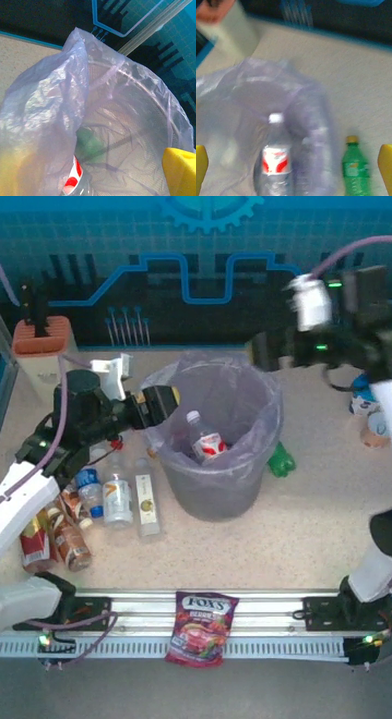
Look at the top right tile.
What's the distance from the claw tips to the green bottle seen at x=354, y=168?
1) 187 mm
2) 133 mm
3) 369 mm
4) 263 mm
3

